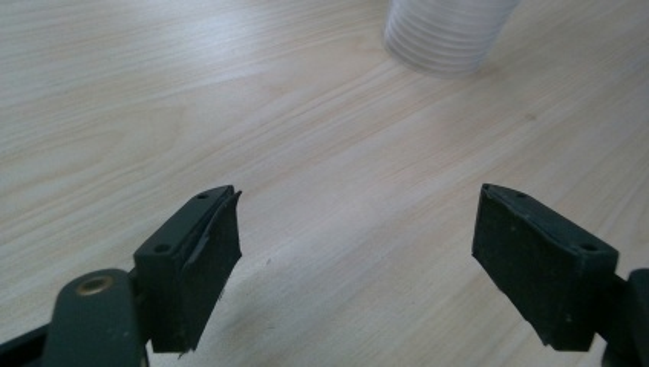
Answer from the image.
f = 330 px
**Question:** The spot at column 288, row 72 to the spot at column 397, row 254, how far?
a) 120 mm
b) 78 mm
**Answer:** a

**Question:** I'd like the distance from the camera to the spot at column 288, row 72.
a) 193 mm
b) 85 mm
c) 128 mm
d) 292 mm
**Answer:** a

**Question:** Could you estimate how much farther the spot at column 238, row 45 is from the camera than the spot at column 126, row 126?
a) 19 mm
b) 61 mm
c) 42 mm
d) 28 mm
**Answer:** c

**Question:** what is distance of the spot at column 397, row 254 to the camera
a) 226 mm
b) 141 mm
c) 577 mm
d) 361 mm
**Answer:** b

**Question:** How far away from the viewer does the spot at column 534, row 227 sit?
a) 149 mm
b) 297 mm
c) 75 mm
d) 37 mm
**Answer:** c

